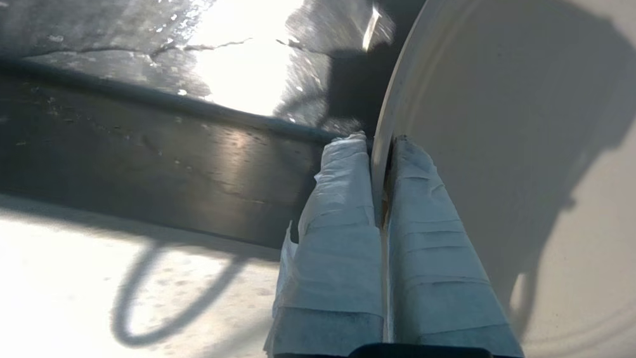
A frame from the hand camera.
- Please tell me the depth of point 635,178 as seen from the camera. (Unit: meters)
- 0.184 meters
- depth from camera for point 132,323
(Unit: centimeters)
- 18.6 centimeters
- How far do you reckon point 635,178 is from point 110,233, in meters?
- 0.240 meters
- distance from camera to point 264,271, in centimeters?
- 18.0 centimeters
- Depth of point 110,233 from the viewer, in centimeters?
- 17.7 centimeters
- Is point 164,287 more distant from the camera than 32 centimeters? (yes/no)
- No
